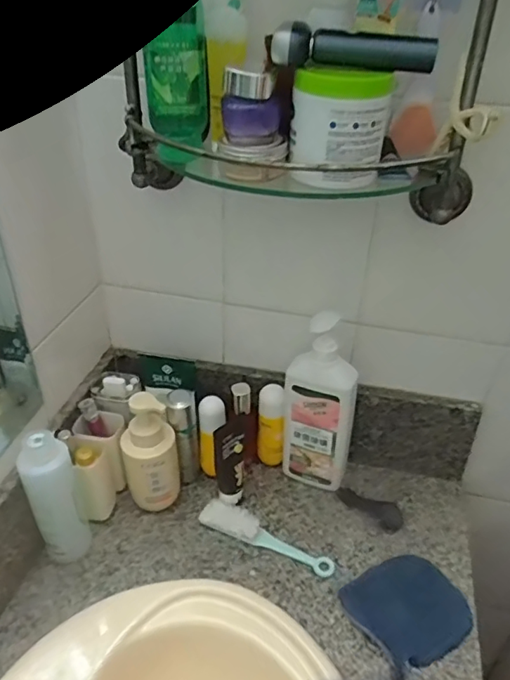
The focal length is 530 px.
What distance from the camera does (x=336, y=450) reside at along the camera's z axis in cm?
78.6

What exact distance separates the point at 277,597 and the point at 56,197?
59.5 centimetres

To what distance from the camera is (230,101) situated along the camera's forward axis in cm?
49.1

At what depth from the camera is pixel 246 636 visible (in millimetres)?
657

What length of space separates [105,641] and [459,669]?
0.415 m

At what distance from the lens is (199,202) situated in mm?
718

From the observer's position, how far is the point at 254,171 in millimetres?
506

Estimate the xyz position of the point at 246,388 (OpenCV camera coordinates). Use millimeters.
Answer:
(-13, 73, 799)

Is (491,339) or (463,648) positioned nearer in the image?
(463,648)

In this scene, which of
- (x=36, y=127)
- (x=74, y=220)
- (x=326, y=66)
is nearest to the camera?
(x=326, y=66)

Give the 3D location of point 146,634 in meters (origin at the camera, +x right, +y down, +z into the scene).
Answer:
(-0.130, 0.354, 0.641)

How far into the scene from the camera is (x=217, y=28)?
512 mm

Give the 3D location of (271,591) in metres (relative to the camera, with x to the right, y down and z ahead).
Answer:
(0.022, 0.331, 0.701)

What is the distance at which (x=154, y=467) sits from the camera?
74.1 centimetres

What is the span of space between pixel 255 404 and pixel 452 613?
380 mm

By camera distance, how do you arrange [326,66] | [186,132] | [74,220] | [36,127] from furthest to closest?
[74,220] > [36,127] > [186,132] > [326,66]

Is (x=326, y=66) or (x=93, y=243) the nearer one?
(x=326, y=66)

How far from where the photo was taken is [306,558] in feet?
2.429

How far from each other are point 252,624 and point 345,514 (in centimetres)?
21.8

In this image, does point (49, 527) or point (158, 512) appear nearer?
point (49, 527)

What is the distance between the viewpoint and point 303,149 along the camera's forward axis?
19.90 inches

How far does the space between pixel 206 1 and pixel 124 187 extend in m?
0.269

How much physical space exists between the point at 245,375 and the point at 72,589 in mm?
380
